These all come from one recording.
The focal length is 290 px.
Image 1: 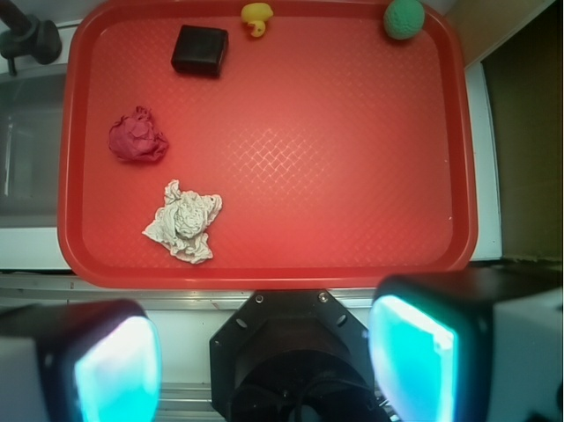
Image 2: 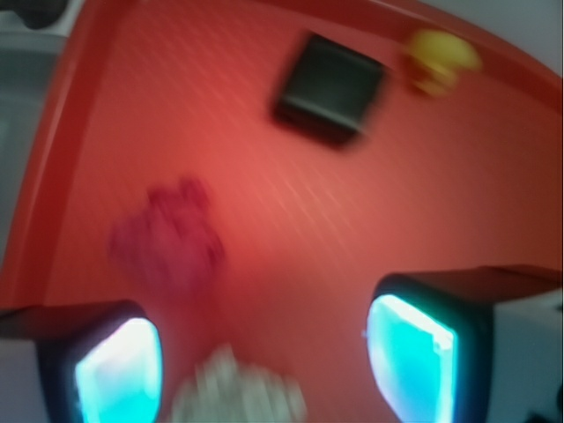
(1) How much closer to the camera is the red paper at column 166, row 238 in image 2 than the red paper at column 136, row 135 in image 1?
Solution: 134 mm.
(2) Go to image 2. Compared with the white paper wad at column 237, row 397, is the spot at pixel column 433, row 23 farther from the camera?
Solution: Yes.
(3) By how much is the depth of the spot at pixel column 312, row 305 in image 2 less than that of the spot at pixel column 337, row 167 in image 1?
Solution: 139 mm.
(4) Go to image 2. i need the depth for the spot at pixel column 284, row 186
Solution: 157 mm.
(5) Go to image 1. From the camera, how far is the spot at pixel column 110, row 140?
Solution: 281 mm.
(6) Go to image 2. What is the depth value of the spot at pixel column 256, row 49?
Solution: 161 mm.
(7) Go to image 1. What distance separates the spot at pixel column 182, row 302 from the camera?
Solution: 287 mm.
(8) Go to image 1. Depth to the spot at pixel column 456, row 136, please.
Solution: 291 mm.
